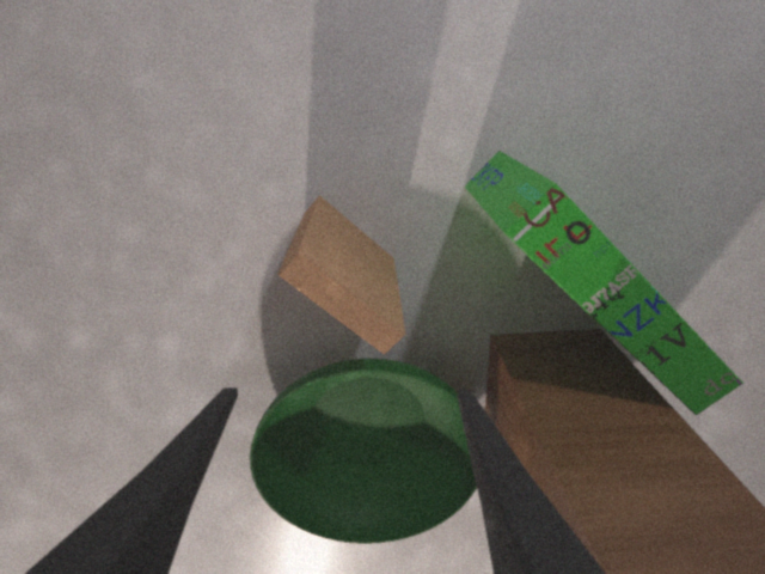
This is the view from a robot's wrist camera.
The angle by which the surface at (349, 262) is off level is 90°.
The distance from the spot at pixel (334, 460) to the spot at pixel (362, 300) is 226 millimetres.
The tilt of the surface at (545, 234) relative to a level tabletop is 0°.
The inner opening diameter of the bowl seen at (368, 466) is 168 millimetres.
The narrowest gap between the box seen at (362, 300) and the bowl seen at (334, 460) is 47 millimetres.
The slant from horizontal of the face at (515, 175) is 90°.
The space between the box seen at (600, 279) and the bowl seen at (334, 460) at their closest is 101 millimetres.
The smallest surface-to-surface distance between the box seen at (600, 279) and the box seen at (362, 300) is 66 millimetres.
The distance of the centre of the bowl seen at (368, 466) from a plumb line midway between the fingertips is 160 millimetres.
